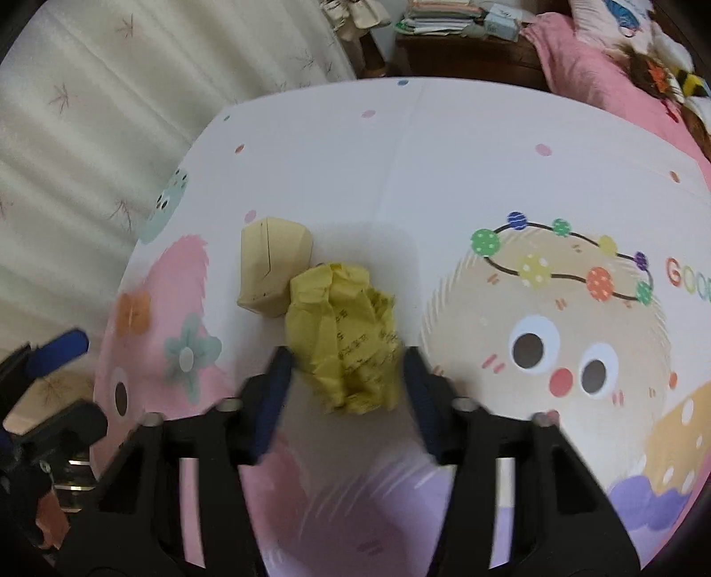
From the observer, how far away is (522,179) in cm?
13.8

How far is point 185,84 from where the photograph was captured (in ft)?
1.029

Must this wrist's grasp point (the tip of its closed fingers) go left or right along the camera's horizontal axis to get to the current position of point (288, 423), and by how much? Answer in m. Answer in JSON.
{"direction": "left", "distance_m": 0.035}

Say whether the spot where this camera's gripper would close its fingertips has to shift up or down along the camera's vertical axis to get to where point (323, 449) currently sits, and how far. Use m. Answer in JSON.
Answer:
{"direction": "down", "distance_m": 0.055}

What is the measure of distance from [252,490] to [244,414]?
0.356 ft

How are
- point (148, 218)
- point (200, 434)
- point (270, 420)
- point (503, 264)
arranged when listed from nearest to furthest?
1. point (200, 434)
2. point (270, 420)
3. point (503, 264)
4. point (148, 218)

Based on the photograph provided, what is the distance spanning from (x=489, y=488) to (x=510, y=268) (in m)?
0.111

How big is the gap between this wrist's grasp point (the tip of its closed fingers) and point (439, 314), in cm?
4.8

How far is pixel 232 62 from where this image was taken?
38.8 centimetres

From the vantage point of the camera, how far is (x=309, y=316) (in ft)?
0.360

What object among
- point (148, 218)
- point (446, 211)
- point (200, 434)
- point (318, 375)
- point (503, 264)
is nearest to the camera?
point (200, 434)

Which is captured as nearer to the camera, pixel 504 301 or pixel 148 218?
pixel 504 301

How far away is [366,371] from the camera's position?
10.3cm

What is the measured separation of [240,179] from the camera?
234mm

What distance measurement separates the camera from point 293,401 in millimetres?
141

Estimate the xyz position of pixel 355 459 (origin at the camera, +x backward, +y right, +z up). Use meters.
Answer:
(-0.118, 0.004, -0.092)

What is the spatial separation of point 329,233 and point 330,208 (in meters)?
0.020

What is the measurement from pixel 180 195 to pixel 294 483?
0.319 metres

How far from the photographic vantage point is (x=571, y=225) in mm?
117

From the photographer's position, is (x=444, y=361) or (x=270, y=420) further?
(x=444, y=361)

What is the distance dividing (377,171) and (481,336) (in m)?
0.126

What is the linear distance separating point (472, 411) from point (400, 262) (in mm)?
92

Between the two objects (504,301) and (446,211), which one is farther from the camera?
(446,211)

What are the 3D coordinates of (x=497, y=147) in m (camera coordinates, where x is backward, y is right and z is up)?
(-0.151, 0.102, 0.090)

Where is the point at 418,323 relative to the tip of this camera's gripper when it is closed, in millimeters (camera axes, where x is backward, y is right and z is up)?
(-3, 34, 14)

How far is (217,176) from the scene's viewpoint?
0.834 ft

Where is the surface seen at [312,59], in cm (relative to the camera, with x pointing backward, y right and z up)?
(-57.5, -10.0, 61.3)
